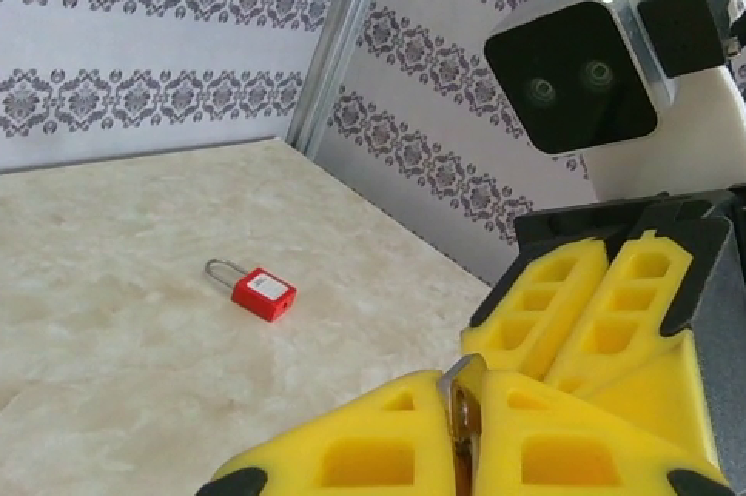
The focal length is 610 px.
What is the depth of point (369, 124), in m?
0.893
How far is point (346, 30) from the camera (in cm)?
86.4
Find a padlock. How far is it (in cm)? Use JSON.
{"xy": [259, 290], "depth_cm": 55.5}
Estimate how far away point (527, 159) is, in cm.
78.7
